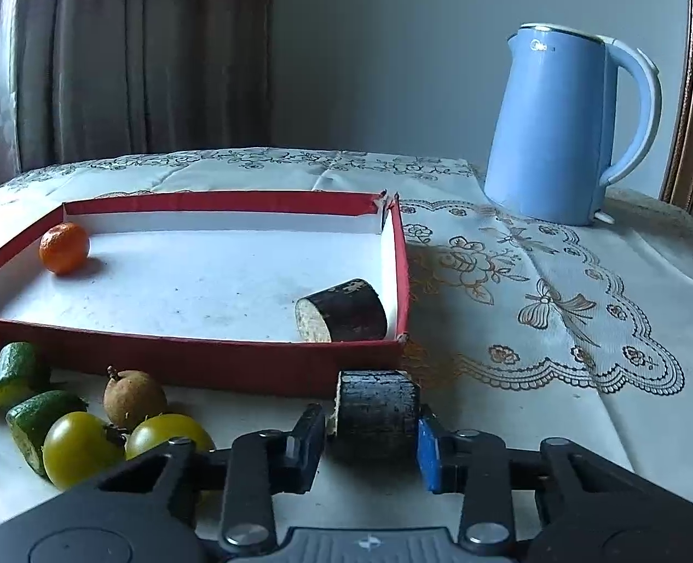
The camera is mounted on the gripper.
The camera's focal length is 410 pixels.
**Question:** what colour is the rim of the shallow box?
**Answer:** the rim of the box is red.

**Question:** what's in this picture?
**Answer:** a gripper holds a dark-skinned chunk in front of a shallow box on a patterned tablecloth, with some produce and a jug-like kettle around it.

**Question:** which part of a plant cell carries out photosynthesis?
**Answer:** the chloroplast

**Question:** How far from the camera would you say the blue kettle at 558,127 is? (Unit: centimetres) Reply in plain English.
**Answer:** The depth of the blue kettle at 558,127 is 38.2 centimetres.

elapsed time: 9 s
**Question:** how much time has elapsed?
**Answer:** 9 seconds

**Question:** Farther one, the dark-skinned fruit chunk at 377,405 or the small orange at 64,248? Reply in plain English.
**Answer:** Of the dark-skinned fruit chunk at 377,405 and the small orange at 64,248, the camera is farther from the small orange.

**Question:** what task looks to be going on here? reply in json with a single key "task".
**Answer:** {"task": "moving pieces of produce between the table and the box with a gripper"}

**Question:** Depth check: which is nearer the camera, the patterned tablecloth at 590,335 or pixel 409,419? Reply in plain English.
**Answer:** Of the patterned tablecloth at 590,335 and pixel 409,419, the lower depth value goes to pixel 409,419.

